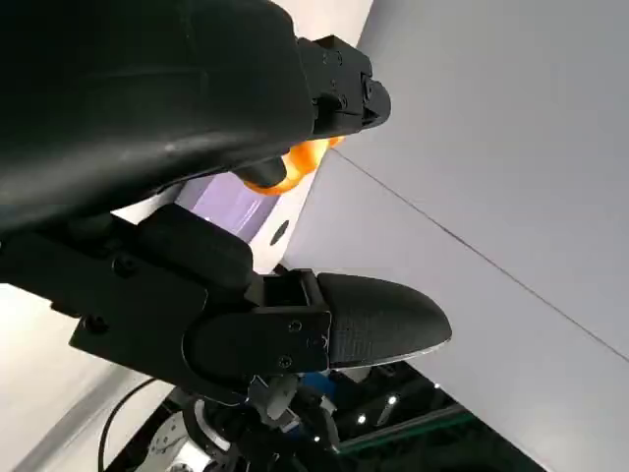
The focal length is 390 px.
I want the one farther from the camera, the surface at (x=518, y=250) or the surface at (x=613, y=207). Farther: the surface at (x=518, y=250)
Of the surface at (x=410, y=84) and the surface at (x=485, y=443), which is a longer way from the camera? I'd go with the surface at (x=485, y=443).
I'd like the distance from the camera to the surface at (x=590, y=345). 58.3 centimeters.
